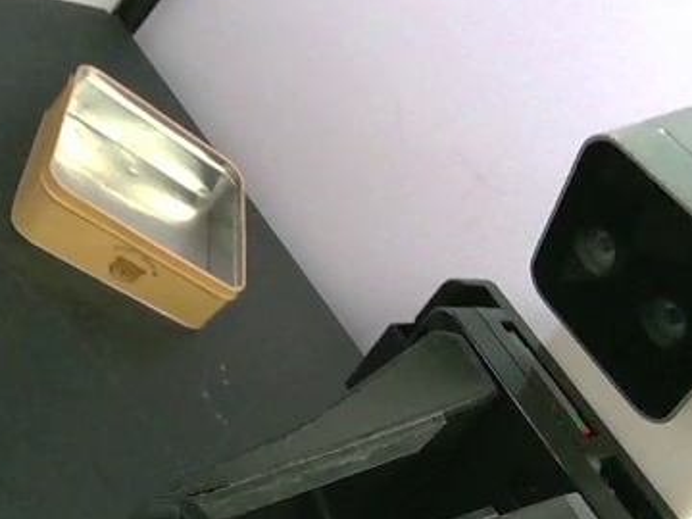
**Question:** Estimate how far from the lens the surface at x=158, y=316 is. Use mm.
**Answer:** 594

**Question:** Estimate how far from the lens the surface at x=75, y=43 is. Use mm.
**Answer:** 768

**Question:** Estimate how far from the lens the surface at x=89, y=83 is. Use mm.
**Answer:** 645

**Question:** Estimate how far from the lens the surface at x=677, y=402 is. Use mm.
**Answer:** 137

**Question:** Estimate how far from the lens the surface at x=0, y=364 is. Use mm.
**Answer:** 449

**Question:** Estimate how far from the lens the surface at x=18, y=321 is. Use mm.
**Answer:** 480

